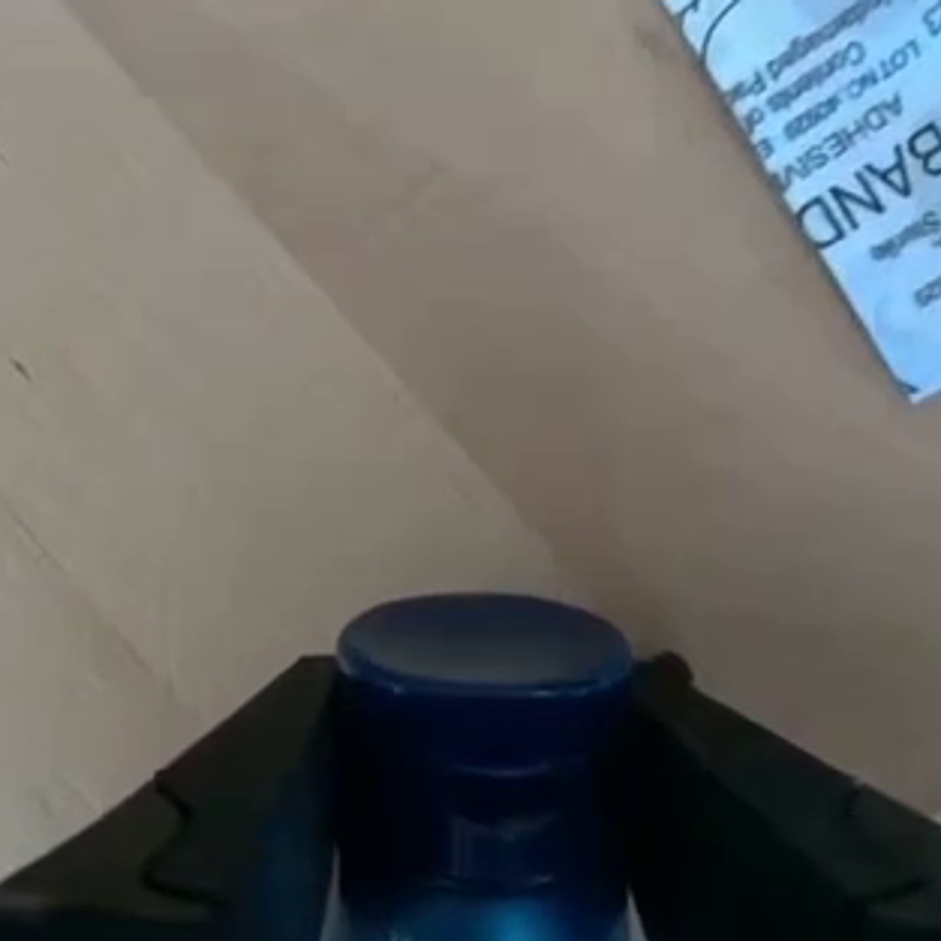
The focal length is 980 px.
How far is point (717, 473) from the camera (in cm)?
10.5
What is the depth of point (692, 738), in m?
0.085
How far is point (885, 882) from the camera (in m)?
0.061
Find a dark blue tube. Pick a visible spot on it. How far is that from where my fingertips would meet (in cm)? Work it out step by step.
Where the fingertips would meet: at (483, 703), depth ≈ 10.9 cm
Dark blue tube: at (476, 930), depth ≈ 8.7 cm
Ahead = object depth - fingertip depth = 8.7 - 10.9 = -2.2 cm
Right of the fingertips ≈ -0.3 cm
Down from the fingertips ≈ 1.7 cm
Total distance = √(ahead² + right² + down²) = √((-2.2)² + (-0.3)² + 1.7²) = 2.8 cm
